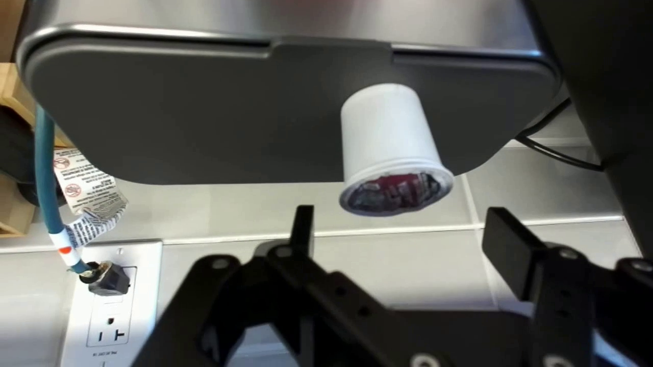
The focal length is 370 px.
Work out how long the coffee pod seen at column 387, row 130 is. Answer in inches. Answer: close to 2.3 inches
How wide is the coffee pod seen at column 387, row 130 from the gripper's point of view? Answer in inches. Answer: My estimate is 1.5 inches.
How far do you reckon the coffee pod seen at column 387, row 130 is from the steel bin seen at column 204, row 116? Answer in inches. Answer: I'd say 3.2 inches.
I'd like the distance from the camera to the coffee pod seen at column 387, row 130. Answer in inches. Answer: Depth: 5.8 inches.
